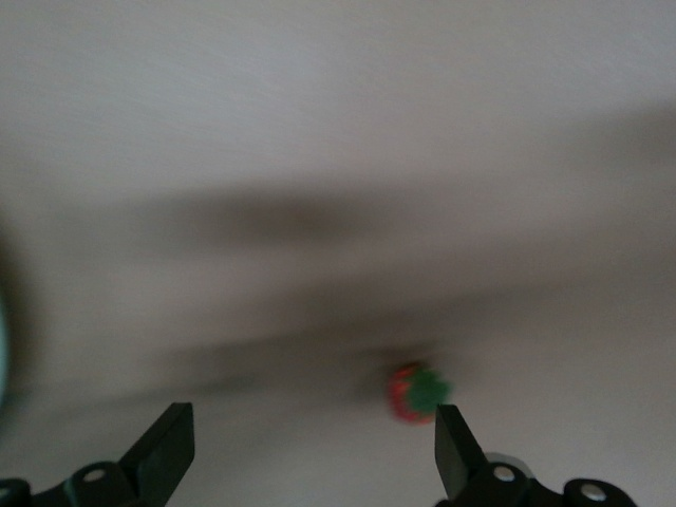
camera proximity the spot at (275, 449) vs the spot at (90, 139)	The spot at (90, 139).
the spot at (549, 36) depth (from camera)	0.199 m.
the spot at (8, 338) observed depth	0.179 m.
